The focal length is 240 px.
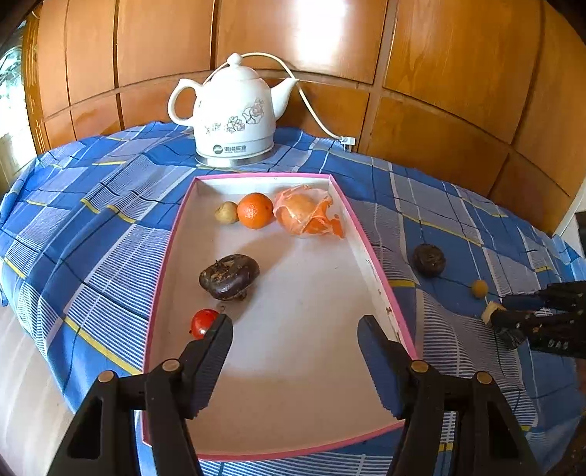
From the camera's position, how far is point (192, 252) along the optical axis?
229 millimetres

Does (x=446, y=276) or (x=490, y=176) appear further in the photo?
(x=490, y=176)

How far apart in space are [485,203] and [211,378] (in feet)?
2.08

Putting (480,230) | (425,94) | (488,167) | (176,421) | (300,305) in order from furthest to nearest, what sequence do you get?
(488,167), (425,94), (480,230), (300,305), (176,421)

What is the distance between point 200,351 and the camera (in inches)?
3.07

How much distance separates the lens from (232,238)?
0.25 meters

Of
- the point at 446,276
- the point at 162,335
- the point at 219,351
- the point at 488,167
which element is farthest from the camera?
the point at 488,167

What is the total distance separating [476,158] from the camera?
1.425ft

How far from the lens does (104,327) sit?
153mm

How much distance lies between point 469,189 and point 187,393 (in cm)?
68.4

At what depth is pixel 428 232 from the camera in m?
0.31

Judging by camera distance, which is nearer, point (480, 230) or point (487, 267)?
point (487, 267)

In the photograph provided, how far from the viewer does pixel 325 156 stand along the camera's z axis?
1.407 ft

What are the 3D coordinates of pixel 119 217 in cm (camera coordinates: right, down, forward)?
(-23.6, -3.2, 26.0)

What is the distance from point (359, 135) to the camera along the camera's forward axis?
50.0 centimetres

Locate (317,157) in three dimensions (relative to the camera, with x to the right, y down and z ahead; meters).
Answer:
(0.046, -0.153, 0.433)

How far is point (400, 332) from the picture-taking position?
159 millimetres

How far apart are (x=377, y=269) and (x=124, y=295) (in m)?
0.24

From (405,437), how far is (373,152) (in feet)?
1.86

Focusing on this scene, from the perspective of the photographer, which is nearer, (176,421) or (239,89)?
(176,421)

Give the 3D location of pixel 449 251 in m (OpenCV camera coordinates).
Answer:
(0.225, 0.015, 0.289)

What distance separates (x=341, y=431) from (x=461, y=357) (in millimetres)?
122

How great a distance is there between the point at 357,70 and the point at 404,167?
24.1 cm
